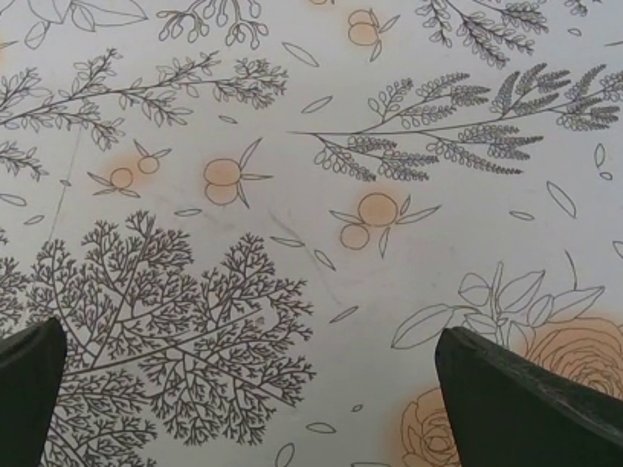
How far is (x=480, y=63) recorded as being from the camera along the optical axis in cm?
19.9

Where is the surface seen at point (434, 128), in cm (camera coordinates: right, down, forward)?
(3.7, -3.2, 19.0)

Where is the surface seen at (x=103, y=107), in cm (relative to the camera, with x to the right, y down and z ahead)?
(-6.5, -3.9, 18.3)

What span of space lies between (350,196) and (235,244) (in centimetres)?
3.7

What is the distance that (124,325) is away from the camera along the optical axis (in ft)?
0.537

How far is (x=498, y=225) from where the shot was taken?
0.600ft

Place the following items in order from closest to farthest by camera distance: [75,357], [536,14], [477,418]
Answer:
1. [477,418]
2. [75,357]
3. [536,14]

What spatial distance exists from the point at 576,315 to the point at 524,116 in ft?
0.206

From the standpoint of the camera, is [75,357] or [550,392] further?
[75,357]

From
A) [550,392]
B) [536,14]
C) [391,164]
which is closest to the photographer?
[550,392]

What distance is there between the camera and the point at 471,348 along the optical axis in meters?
0.130

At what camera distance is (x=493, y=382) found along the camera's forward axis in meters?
0.117

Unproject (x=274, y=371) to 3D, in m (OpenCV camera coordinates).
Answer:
(-0.010, 0.038, 0.164)

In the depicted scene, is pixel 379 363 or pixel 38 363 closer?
pixel 38 363

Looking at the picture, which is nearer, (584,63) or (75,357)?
(75,357)

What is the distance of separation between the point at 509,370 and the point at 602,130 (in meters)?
0.113

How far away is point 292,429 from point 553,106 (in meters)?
0.128

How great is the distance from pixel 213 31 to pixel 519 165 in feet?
0.343

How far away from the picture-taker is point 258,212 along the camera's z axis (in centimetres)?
17.7

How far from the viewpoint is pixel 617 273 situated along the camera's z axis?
0.182m

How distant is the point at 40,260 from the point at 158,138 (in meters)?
0.050

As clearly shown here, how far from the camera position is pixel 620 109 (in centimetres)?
19.8

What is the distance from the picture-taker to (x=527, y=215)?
7.26 inches
